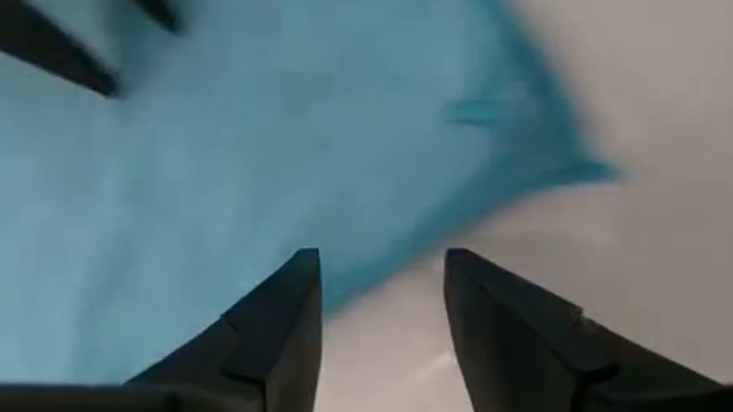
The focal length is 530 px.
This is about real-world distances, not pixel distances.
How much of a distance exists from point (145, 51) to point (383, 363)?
147 millimetres

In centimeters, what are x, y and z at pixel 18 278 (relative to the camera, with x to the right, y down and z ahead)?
(-15.6, 3.3, 23.0)

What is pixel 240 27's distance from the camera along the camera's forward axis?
0.18 metres

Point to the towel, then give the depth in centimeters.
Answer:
(250, 120), 18.1 centimeters

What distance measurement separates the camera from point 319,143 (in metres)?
0.17

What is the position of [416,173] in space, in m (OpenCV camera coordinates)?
(0.014, -0.010, 0.155)

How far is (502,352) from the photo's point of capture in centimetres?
8.2

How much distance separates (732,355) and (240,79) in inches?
6.24

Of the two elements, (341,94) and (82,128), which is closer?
(341,94)

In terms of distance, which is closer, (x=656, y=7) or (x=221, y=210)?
(x=656, y=7)

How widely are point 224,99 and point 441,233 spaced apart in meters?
0.09

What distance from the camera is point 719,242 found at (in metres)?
0.12

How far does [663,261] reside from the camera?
0.412ft

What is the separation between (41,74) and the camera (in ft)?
0.75

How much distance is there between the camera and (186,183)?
0.629 feet

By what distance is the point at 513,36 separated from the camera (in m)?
0.14

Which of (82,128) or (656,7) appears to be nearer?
(656,7)

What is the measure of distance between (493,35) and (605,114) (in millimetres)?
36
